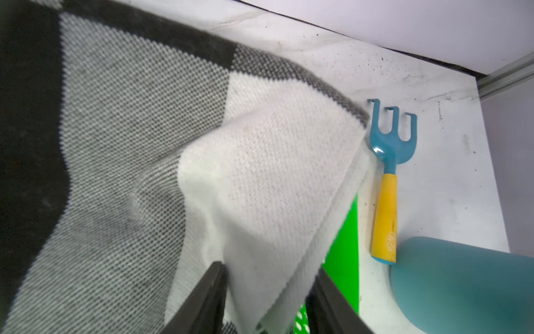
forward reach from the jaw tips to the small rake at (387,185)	14.5 cm
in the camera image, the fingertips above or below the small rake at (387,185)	below
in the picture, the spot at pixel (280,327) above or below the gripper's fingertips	below
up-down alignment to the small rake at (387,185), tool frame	down 4.3 cm
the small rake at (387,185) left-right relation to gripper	right
